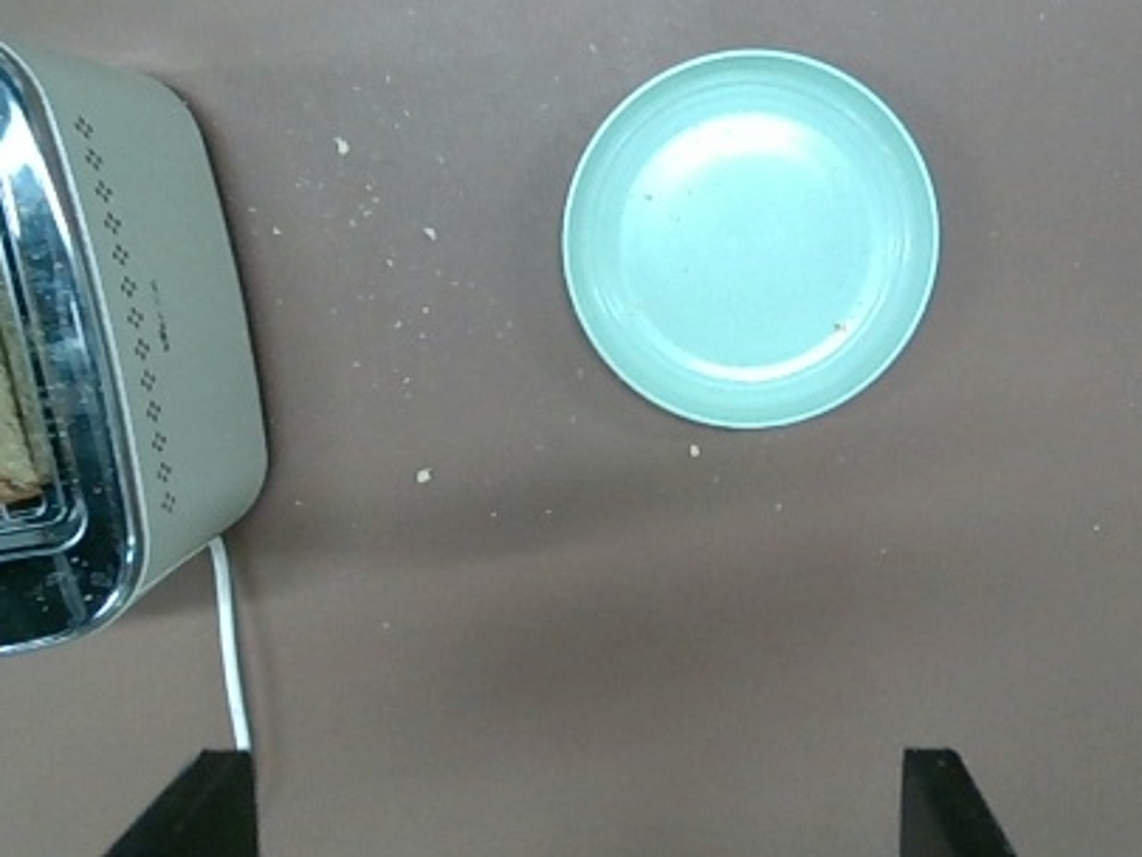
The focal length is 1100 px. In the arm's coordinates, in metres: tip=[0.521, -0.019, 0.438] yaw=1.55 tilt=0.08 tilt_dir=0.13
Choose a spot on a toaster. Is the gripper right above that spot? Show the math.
Toaster: pixel (167, 334)
Where the gripper would land: (623, 346)
Error right in the image ≈ -0.197 m
Error up in the image ≈ 0.026 m
Image right, in the arm's axes = (cos(yaw), sin(yaw)) = (cos(1.55), sin(1.55)) = (0.021, 1.000)
Image up, in the arm's axes = (-sin(yaw), cos(yaw)) = (-1.000, 0.021)
Move = error right · image right + error up · image up = -0.197 · (0.021, 1.000) + 0.026 · (-1.000, 0.021) = (-0.030, -0.196) m
New position = tip + move = (0.521, -0.019) + (-0.030, -0.196) = (0.491, -0.215) m
Distance to move = √((-0.030)² + (-0.196)²) = 0.198 m
Lined up (within 0.02 m)? 0.198 ≥ 0.02, so no
